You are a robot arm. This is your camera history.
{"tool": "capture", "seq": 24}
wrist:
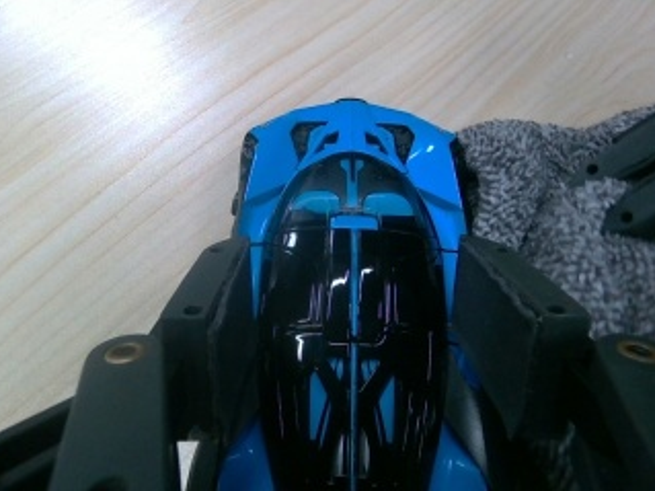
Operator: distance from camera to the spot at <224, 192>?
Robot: Somewhere near 15.5cm.
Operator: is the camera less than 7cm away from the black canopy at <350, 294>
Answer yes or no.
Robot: No
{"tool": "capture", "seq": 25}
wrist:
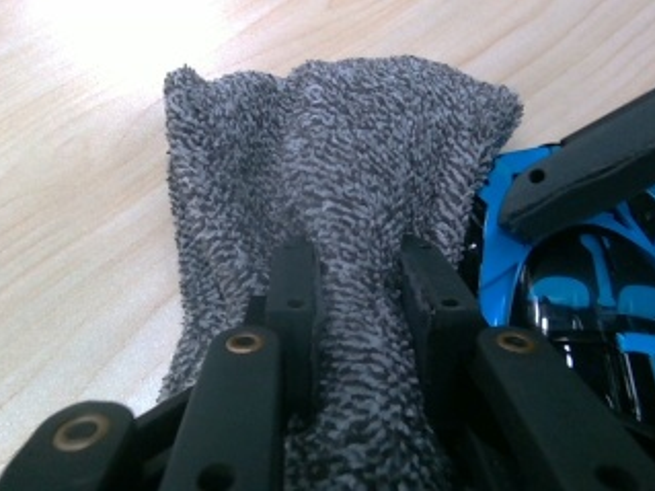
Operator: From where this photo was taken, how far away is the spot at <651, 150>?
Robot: Approximately 8.4cm.
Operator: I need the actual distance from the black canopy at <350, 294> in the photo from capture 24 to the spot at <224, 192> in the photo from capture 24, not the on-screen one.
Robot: Just about 8.5cm.
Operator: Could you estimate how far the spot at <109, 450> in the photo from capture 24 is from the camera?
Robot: Roughly 4.9cm.
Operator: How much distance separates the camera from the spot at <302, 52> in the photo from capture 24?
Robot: Somewhere near 19.0cm.
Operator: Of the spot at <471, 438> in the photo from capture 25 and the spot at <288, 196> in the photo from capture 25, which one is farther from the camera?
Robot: I think the spot at <288, 196> in the photo from capture 25.
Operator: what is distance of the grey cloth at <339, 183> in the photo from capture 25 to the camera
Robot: 8.5cm, roughly.
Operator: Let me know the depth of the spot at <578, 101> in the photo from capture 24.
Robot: Approximately 17.7cm.
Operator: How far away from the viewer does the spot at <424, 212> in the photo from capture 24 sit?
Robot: The spot at <424, 212> in the photo from capture 24 sits about 10.7cm away.
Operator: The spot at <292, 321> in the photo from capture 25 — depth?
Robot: I'd estimate 6.5cm.
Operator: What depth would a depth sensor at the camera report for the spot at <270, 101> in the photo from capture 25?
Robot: It's roughly 9.8cm from the lens.
